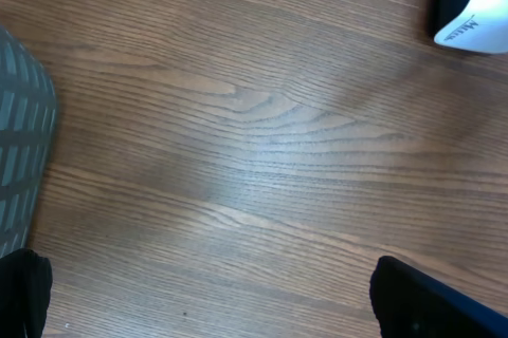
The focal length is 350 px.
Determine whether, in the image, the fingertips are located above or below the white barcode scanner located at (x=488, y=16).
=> The fingertips appear below the white barcode scanner located at (x=488, y=16) in the image.
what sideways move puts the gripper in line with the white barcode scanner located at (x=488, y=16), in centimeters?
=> Close to 25.3 cm to the right.
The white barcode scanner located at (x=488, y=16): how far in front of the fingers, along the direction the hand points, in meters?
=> Around 0.259 m to go.
